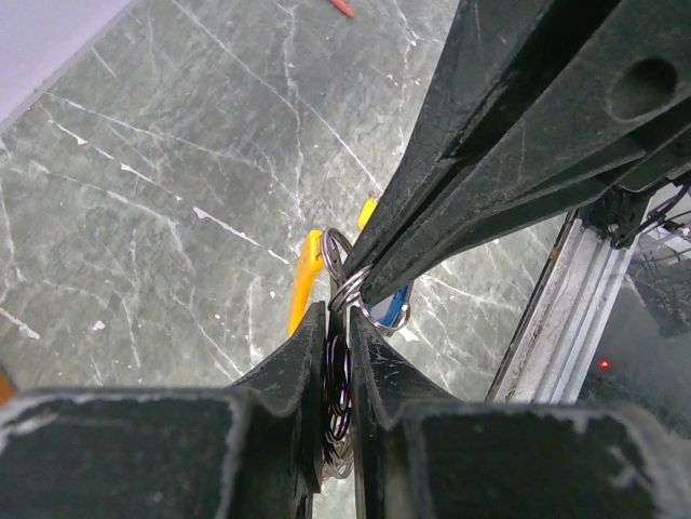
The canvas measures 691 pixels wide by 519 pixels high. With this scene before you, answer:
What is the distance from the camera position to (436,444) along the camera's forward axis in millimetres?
33

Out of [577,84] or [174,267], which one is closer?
[577,84]

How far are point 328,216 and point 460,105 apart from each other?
18.63 inches

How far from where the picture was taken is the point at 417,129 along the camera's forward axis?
0.09 metres

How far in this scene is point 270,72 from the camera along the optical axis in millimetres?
616

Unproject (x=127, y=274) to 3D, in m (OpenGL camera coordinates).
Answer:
(-0.263, -0.014, -0.511)

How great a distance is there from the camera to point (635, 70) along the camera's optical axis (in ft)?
0.21

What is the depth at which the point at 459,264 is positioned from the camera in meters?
0.55

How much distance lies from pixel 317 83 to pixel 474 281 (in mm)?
360

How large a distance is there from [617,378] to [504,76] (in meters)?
0.58

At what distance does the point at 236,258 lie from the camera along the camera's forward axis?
52.8 cm

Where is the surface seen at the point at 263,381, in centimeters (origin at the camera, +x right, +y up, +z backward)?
(-1.6, -2.3, -8.1)

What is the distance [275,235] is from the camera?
0.54m

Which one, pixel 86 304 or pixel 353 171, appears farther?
pixel 353 171

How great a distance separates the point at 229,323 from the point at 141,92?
35.5cm

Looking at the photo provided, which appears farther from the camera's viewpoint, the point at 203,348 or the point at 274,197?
the point at 274,197

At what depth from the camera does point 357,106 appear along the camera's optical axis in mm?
610

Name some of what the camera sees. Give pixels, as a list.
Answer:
- blue key (395, 304)
- keyring (340, 380)
